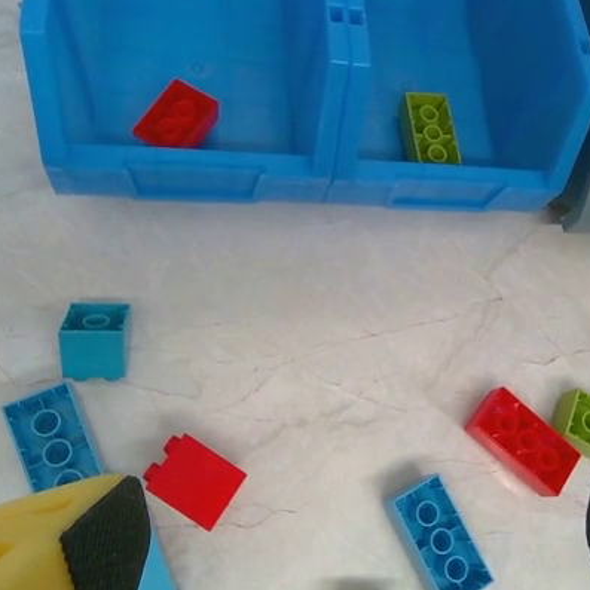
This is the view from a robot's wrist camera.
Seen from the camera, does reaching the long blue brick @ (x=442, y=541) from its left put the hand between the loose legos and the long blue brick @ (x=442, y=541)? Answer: yes
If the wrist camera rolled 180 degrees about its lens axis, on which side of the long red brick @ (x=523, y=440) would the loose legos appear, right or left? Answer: right
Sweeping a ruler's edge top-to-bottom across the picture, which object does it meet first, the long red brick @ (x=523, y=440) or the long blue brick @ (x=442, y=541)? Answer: the long red brick
